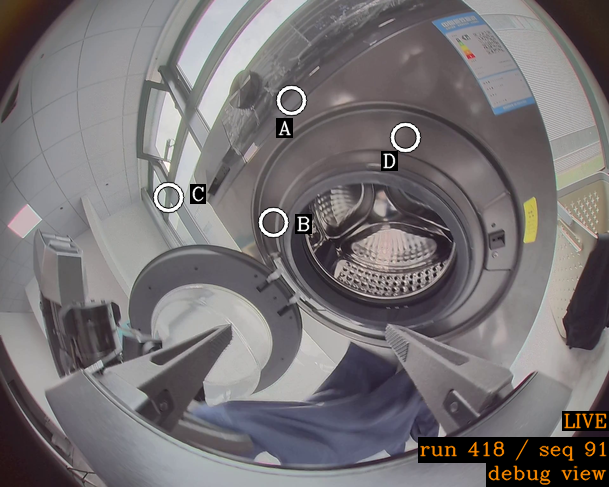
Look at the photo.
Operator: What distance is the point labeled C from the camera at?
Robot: 2.276 m
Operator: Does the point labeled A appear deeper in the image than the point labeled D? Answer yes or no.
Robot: yes
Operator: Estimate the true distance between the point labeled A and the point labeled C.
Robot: 3.210 m
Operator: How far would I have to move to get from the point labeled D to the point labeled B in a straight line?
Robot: 0.248 m
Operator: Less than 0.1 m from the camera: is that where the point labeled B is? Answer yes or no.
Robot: no
